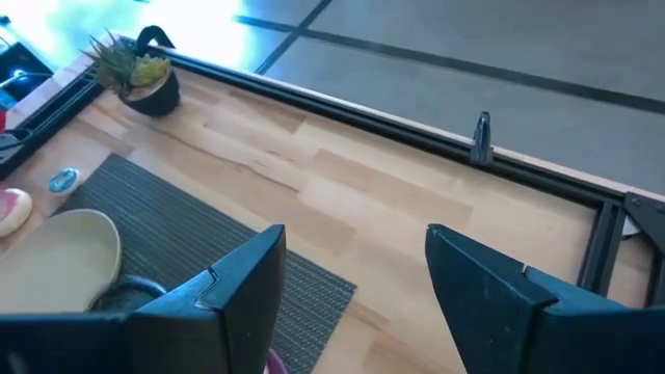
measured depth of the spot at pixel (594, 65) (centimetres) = 155.9
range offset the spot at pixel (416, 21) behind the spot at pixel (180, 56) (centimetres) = 131.0
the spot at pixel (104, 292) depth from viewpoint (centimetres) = 41.6
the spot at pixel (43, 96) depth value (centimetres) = 68.3
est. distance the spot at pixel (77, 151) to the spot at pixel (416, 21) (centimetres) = 191.1
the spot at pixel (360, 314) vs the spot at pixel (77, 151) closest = spot at pixel (360, 314)
